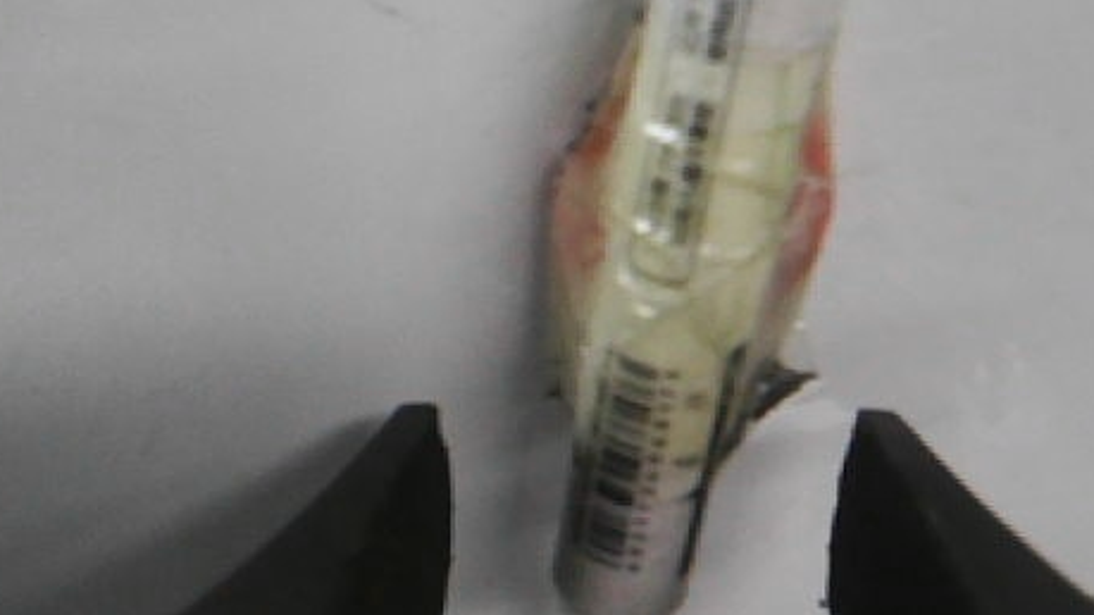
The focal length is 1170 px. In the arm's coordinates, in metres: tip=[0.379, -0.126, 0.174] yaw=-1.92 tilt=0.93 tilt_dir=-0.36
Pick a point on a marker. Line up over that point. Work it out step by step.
Marker: at (690, 218)
Where the gripper would land: (648, 491)
Gap right in the picture ≈ 0.002 m
Gap up in the picture ≈ 0.017 m
Picture right, in the arm's axes = (cos(yaw), sin(yaw)) = (cos(-1.92), sin(-1.92)) = (-0.342, -0.940)
Picture up, in the arm's axes = (-sin(yaw), cos(yaw)) = (0.940, -0.342)
Move = gap right · picture right + gap up · picture up = 0.002 · (-0.342, -0.940) + 0.017 · (0.940, -0.342) = (0.015, -0.008) m
Target = tip + move = (0.379, -0.126) + (0.015, -0.008) = (0.394, -0.134) m
Distance to move = √(0.015² + (-0.008)²) = 0.017 m
Lined up before the move (within 0.02 m)? 0.017 < 0.02, so yes
